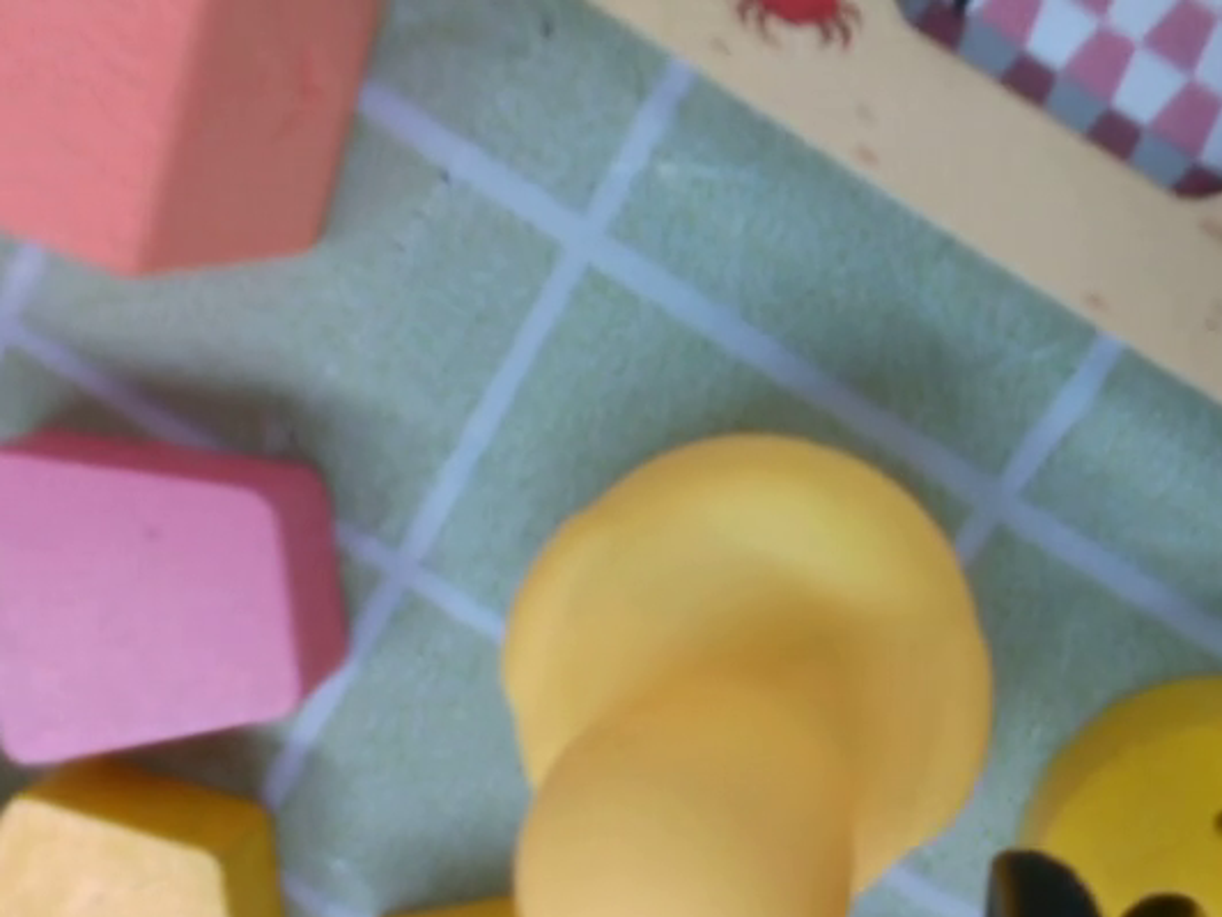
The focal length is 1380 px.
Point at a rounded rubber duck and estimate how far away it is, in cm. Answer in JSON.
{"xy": [736, 715], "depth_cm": 12.0}
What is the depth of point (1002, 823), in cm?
15.1
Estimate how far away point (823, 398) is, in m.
0.14
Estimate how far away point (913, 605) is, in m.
0.13
